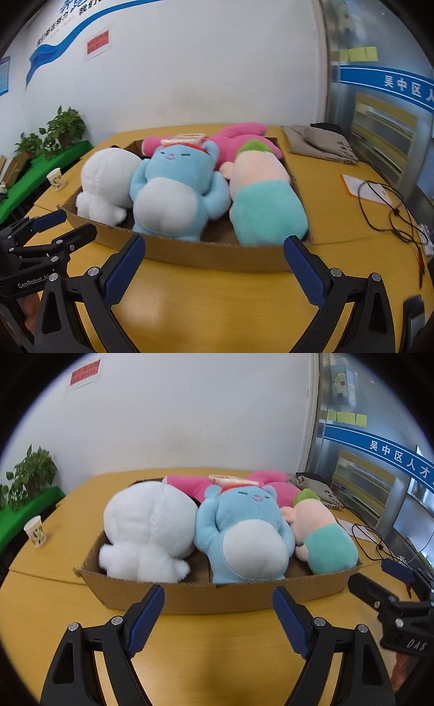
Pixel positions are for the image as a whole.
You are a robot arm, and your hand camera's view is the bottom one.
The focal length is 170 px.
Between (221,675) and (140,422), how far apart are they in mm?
996

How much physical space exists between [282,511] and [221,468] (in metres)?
0.688

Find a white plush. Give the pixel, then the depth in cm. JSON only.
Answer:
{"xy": [147, 529], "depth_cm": 19.0}

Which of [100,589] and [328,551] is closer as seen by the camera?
[100,589]

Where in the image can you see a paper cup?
(35,531)

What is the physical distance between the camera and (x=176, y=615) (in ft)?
0.696

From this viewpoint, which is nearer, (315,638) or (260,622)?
(315,638)

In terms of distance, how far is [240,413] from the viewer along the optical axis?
685mm

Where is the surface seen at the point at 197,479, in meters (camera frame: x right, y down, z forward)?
(-0.047, -0.143, 0.370)

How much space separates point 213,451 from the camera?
0.805 m

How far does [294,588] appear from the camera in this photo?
0.636 ft

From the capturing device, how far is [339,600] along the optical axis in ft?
0.795

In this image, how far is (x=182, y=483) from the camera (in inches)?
14.35

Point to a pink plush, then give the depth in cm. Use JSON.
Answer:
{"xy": [190, 484], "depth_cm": 36.7}

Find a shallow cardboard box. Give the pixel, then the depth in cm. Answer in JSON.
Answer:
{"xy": [217, 597], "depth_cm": 18.2}

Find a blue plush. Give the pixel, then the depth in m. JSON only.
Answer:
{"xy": [244, 532], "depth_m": 0.200}

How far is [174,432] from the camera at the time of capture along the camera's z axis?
2.320 feet

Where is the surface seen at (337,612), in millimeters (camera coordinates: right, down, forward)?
(216, 129, 221)

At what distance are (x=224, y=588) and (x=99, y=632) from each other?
130 mm

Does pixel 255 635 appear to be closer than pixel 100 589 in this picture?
No

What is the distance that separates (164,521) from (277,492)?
0.271 m

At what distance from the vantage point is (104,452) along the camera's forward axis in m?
0.677
